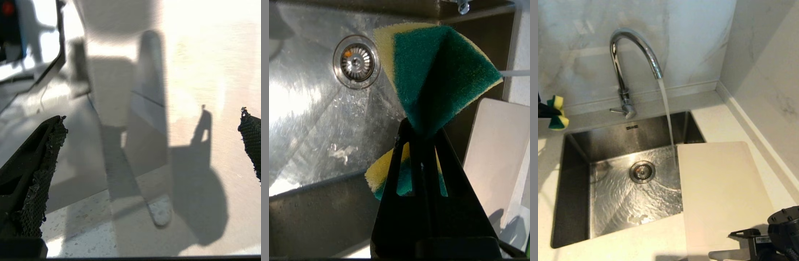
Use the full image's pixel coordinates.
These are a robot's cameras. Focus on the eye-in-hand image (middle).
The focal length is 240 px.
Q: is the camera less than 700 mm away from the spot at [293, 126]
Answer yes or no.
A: Yes
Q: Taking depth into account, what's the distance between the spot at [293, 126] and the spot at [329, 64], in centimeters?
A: Approx. 14.5 cm
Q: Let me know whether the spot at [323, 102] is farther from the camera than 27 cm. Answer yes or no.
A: Yes
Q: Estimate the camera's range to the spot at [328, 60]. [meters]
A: Approx. 0.485 m
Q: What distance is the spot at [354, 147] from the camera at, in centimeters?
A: Approx. 56.4 cm
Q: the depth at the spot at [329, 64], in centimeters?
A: Approx. 48.6 cm
